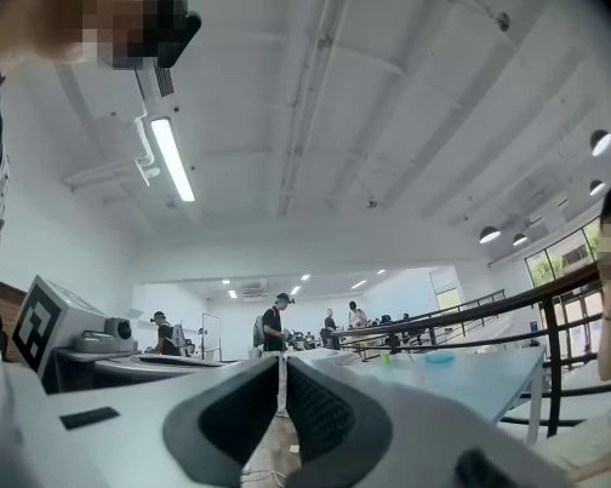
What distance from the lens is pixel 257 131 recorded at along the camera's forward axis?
2363mm

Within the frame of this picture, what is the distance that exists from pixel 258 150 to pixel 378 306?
516.3 cm

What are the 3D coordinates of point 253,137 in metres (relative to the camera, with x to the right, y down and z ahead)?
(-0.687, -1.531, 2.424)

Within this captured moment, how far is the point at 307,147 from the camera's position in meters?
2.559

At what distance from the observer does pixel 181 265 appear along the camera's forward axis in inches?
117.08

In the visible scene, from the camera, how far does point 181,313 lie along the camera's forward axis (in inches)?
173.18

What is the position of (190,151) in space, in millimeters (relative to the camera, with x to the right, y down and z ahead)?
(-1601, -1392, 2287)

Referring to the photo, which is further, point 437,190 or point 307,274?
point 437,190

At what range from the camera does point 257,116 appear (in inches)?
85.70

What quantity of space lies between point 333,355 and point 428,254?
4.175 m

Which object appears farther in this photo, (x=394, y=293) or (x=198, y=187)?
(x=394, y=293)

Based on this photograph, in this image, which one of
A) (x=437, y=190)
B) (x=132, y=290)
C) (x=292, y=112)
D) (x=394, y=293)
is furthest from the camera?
(x=394, y=293)

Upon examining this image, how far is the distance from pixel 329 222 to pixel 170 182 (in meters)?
3.218

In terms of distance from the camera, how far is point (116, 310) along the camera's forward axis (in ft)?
6.468

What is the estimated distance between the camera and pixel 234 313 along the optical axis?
202.03 inches

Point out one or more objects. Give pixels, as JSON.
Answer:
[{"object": "table", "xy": [473, 377]}]

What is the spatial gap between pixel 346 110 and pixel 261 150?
4.437 ft

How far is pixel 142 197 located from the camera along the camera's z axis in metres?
2.438
